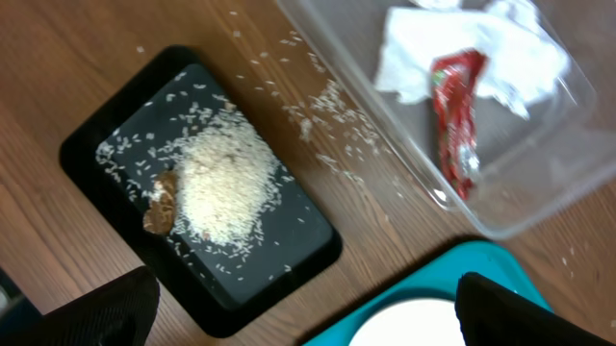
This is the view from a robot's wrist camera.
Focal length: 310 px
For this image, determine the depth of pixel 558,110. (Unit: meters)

I'd say 0.320 m.

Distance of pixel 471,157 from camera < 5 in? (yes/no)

no

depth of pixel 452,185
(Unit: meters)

The camera is 0.306 m from pixel 452,185.

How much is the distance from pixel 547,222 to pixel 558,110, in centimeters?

12.3 cm or so.

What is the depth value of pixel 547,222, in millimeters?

Somewhere near 345 mm.

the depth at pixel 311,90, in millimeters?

Approximately 335 mm.

